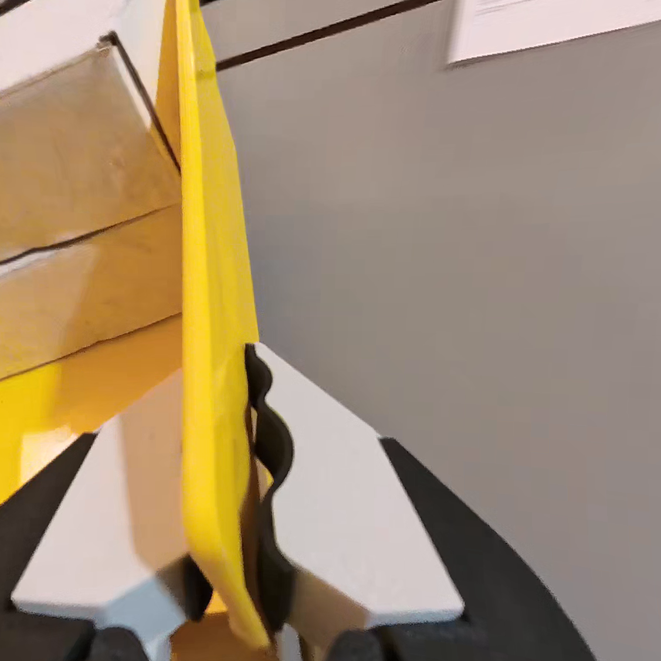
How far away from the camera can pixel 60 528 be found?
2.53 inches

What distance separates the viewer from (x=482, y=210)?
28.2cm

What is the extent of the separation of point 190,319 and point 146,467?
1.33 inches

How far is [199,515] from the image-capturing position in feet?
0.215

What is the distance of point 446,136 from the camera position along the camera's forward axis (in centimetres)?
32.8

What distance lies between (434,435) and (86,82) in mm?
186

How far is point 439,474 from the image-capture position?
0.641 ft

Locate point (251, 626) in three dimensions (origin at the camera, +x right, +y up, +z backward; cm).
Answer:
(-1.5, -5.7, -8.2)

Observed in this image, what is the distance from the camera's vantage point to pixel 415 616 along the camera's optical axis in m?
0.062

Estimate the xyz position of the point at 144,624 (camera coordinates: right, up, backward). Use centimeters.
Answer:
(-2.7, -4.2, -5.9)

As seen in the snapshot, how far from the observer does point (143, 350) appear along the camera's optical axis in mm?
218

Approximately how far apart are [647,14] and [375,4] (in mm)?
214

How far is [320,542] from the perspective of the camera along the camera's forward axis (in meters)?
0.070

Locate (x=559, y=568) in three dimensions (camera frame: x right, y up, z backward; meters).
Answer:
(0.074, -0.082, -0.169)

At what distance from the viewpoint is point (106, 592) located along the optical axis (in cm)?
5.6
